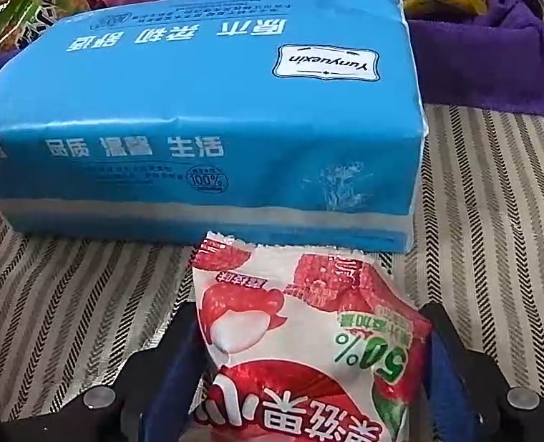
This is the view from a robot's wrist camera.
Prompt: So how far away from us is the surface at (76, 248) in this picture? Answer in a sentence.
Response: The camera sees the surface at (76, 248) at a depth of 158 millimetres.

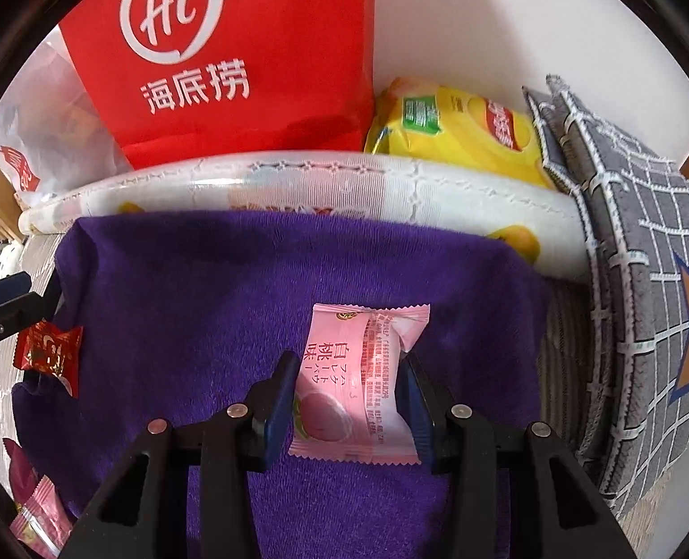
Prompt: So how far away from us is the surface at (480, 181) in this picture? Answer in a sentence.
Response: The camera sees the surface at (480, 181) at a depth of 130 millimetres.

